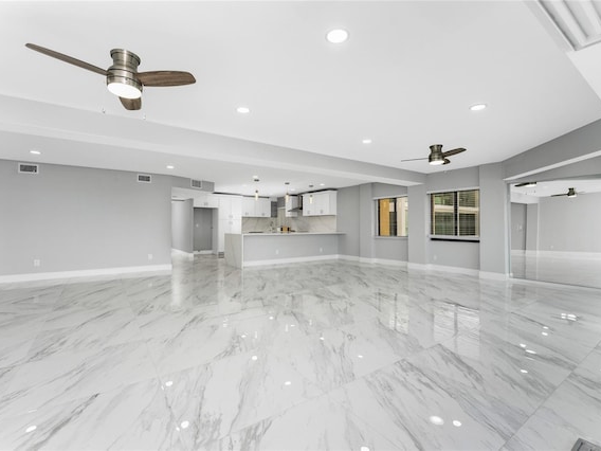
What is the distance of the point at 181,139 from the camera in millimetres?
4149

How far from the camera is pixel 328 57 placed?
7.83ft

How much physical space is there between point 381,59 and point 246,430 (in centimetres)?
288

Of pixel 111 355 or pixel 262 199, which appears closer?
pixel 111 355

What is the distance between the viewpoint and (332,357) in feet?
8.00

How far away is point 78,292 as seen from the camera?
4.89 meters

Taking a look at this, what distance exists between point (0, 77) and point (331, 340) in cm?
413

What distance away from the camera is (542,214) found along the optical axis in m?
10.6

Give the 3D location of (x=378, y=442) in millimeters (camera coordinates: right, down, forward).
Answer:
(415, 1148, 1472)

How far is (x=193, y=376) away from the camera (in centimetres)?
215

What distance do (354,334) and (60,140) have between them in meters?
5.19

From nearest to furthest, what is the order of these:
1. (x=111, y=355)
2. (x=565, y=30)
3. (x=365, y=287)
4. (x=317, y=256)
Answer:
(x=565, y=30)
(x=111, y=355)
(x=365, y=287)
(x=317, y=256)

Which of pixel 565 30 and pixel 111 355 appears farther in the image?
pixel 111 355

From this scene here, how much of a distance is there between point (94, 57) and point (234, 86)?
1.18m

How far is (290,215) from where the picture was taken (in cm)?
1155

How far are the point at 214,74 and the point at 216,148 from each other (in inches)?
70.8

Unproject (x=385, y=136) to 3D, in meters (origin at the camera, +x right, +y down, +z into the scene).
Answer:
(1.37, -1.43, 4.43)

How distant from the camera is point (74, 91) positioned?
3.08 metres

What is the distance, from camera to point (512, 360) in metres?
2.35

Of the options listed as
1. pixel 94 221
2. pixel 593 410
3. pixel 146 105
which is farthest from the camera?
pixel 94 221

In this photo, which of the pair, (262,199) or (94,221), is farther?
(262,199)

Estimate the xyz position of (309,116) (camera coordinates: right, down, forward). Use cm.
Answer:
(13, -143, 369)

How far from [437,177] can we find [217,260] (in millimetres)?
7143
